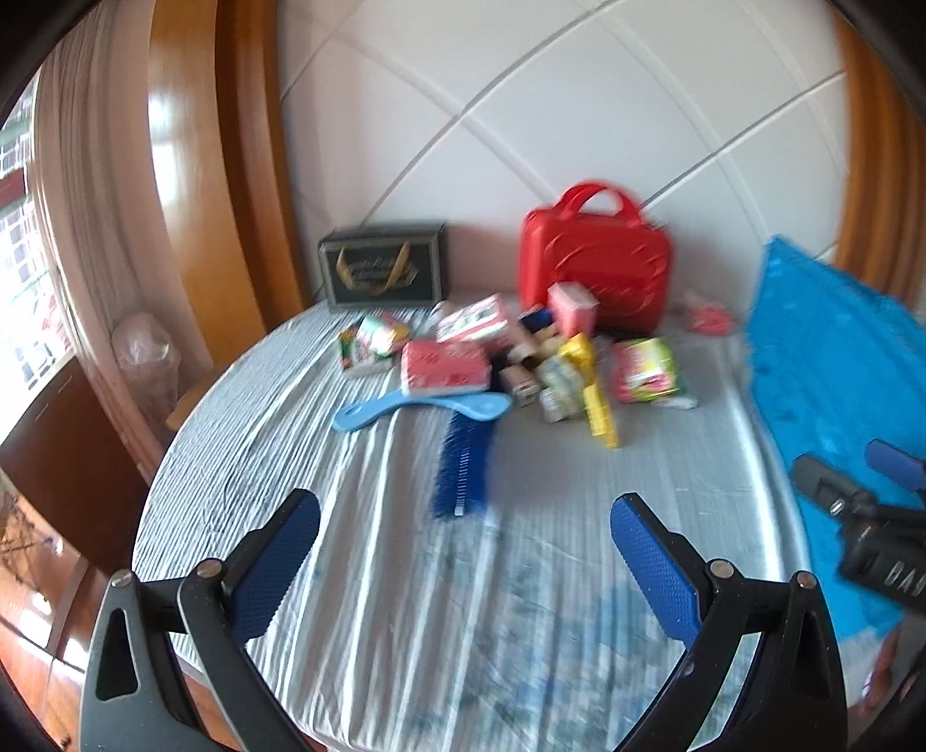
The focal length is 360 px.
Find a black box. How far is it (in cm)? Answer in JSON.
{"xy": [374, 265], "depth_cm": 70.3}
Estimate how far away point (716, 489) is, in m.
0.369
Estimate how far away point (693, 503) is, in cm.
35.9
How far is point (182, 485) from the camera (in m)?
0.386
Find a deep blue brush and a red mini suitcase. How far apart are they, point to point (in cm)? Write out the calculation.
Deep blue brush: pixel (464, 453), depth ≈ 42.4 cm
Red mini suitcase: pixel (622, 257), depth ≈ 58.4 cm
Gap across the image ≈ 44.1 cm
Depth gap = 58.4 - 42.4 = 16.0 cm
Total distance = √(gap across the image² + depth gap²) = √(44.1² + 16.0²) = 46.9 cm
